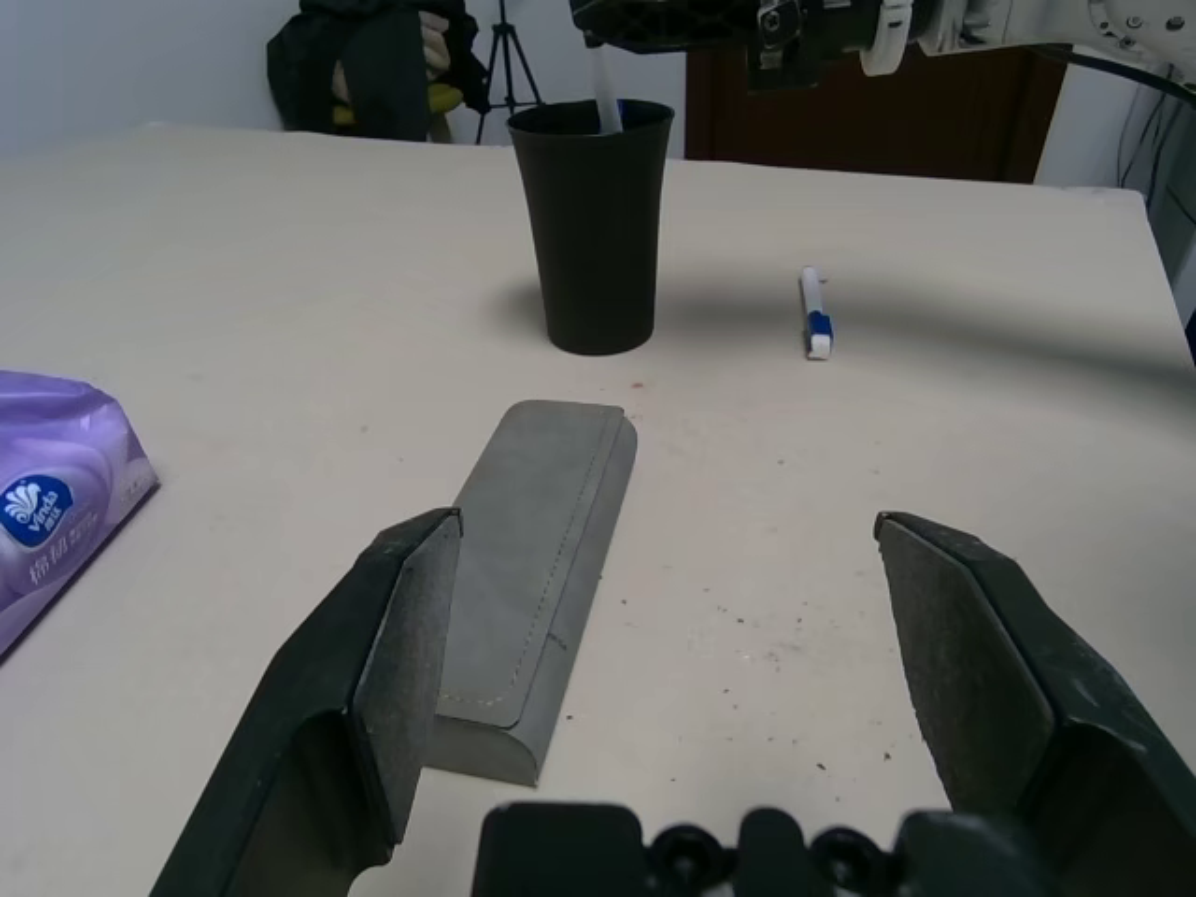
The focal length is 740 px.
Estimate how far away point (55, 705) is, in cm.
22.5
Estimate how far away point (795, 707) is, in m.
0.21
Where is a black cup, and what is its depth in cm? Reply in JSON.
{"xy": [591, 185], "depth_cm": 33.1}
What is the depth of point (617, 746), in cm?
20.4
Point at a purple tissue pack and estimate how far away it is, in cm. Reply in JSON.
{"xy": [77, 471], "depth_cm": 26.2}
